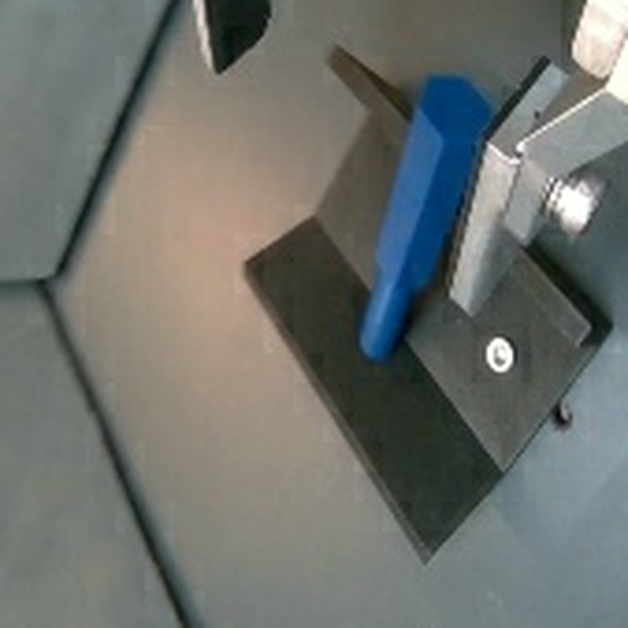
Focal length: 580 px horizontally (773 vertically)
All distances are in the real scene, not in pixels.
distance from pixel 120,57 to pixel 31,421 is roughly 0.179 m
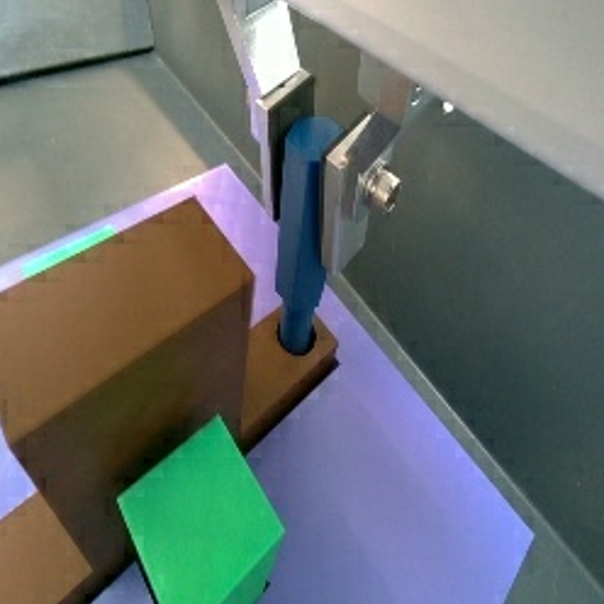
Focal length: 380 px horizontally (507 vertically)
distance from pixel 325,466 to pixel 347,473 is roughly 0.010 m
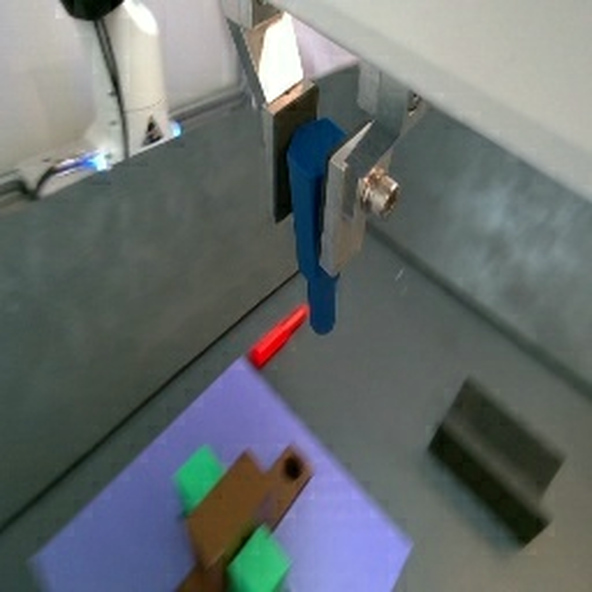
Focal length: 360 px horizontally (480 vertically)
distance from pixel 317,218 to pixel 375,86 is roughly 0.046 m
